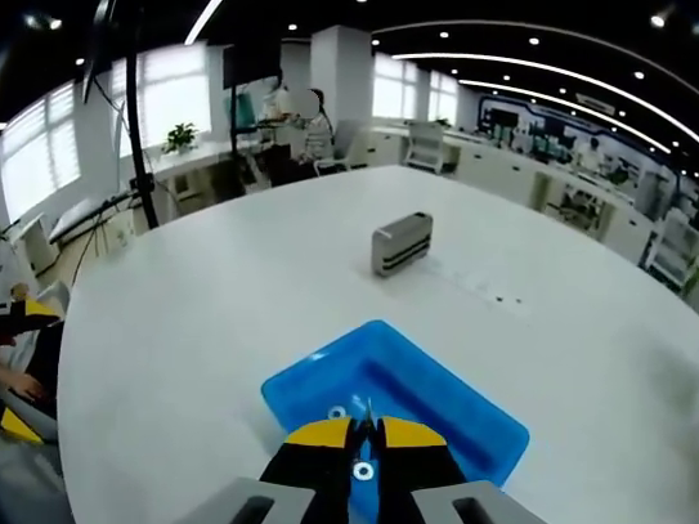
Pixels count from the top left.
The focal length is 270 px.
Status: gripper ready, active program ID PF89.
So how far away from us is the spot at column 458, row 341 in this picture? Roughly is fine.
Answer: approx. 0.3 meters
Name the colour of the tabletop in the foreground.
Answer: White
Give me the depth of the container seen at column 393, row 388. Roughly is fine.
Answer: approx. 0.2 meters
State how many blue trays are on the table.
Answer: There is one blue tray on the table.
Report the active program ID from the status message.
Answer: The active program ID is PF89.
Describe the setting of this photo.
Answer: An open office or lab
